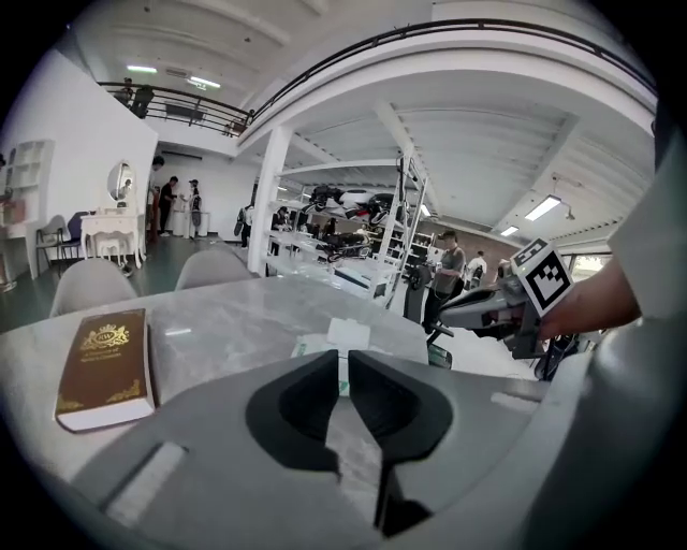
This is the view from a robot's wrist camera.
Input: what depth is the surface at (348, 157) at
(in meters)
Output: That's 3.357 m.
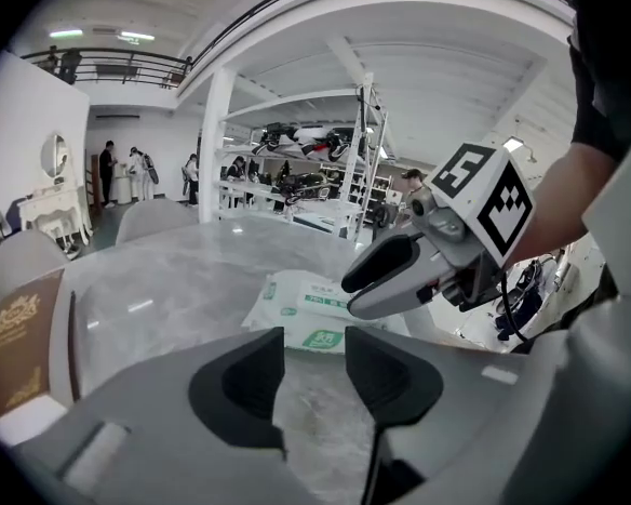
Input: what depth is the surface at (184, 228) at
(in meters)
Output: That's 0.424 m.
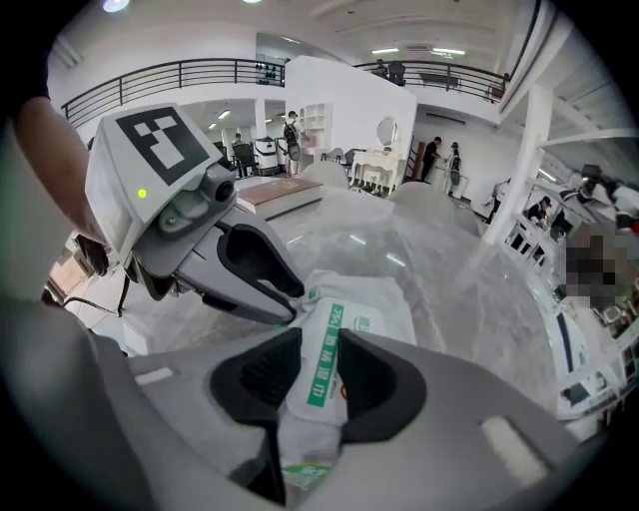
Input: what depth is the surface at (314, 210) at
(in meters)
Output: That's 0.398 m.
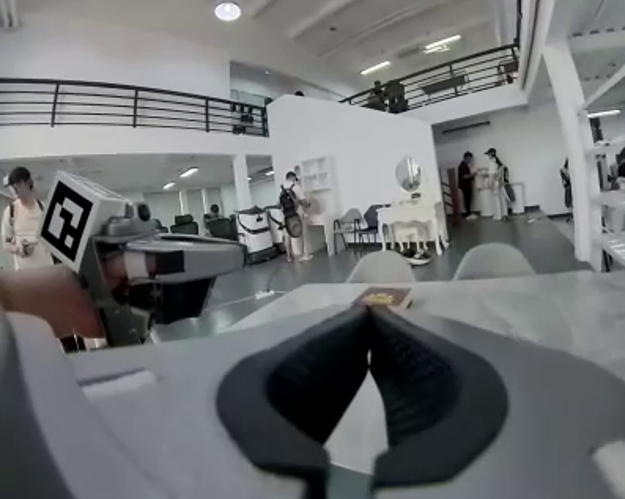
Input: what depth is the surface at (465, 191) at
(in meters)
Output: That's 4.950 m.
